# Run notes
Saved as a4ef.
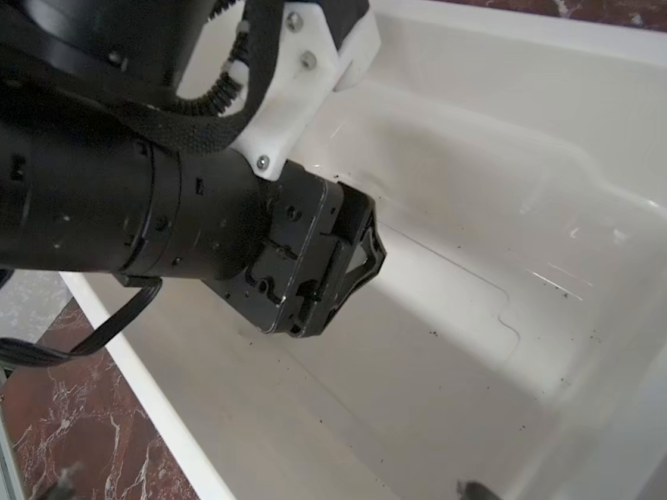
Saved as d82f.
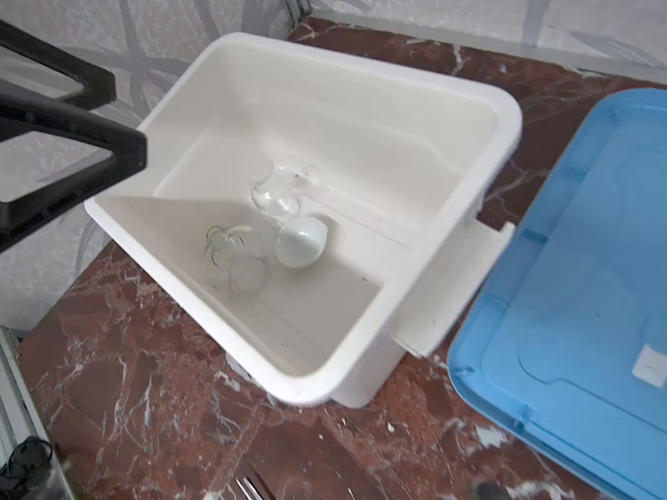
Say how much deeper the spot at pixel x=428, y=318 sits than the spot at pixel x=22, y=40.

7.5 cm

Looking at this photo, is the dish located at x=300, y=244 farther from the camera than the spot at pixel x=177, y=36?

no

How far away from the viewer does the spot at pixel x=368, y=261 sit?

45.4 cm

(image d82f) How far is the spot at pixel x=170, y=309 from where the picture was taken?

49.6 cm

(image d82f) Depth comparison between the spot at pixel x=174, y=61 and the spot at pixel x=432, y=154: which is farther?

the spot at pixel x=174, y=61

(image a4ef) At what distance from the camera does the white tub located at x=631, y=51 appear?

17.4 cm

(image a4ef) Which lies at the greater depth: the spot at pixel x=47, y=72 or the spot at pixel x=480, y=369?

the spot at pixel x=480, y=369

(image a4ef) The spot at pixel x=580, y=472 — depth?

12.5 cm

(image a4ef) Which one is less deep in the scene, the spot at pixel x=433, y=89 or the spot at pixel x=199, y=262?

the spot at pixel x=199, y=262

